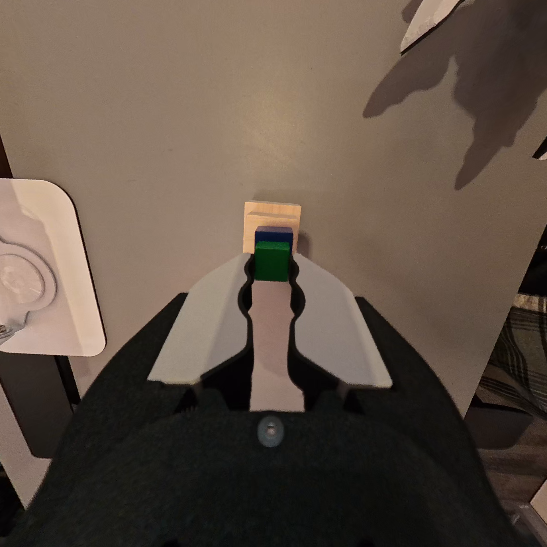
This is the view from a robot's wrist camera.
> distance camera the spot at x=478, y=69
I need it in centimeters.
about 20.7 centimeters
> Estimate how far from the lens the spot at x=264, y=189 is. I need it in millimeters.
about 245 millimeters
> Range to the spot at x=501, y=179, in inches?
about 9.3 inches
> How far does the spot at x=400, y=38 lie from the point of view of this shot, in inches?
about 7.9 inches
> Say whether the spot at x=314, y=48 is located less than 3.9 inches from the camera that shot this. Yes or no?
no
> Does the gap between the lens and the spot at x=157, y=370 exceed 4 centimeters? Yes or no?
yes
